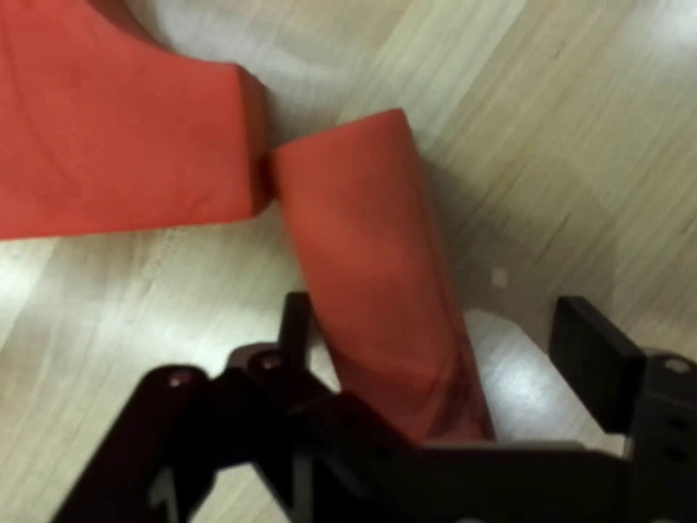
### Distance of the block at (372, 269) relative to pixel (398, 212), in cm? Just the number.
1.5

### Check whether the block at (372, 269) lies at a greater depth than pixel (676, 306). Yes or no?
No.

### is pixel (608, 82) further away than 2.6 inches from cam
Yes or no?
Yes.

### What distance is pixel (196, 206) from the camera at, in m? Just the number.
0.125

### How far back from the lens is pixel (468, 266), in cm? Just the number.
16.3

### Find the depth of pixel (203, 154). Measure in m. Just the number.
0.121

